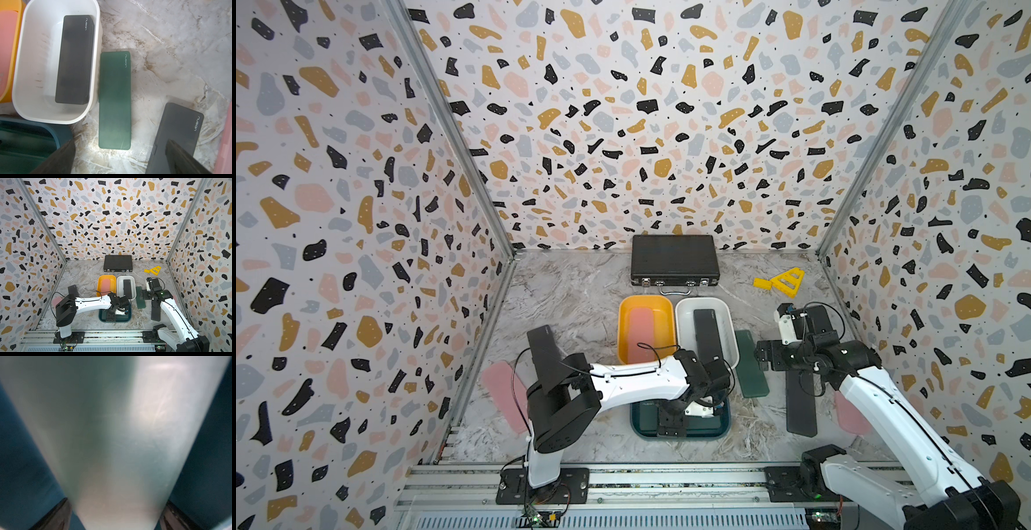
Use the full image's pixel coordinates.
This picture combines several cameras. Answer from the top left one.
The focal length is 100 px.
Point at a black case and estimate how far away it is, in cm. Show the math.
Pixel: (75, 58)
Edges: (71, 104), (79, 15)
Apparent span = √((79 - 71)² + (104 - 15)²) = 89 px
True span ≈ 19.4 cm
Depth = focal length · true span / apparent span = 100 · 19.4 / 89 = 21.8 cm
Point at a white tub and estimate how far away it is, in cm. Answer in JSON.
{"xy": [19, 61], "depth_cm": 19.9}
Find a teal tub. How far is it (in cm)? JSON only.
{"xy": [46, 126], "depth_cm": 18.1}
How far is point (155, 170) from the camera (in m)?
0.20
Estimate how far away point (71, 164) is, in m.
0.09
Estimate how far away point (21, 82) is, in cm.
20.5
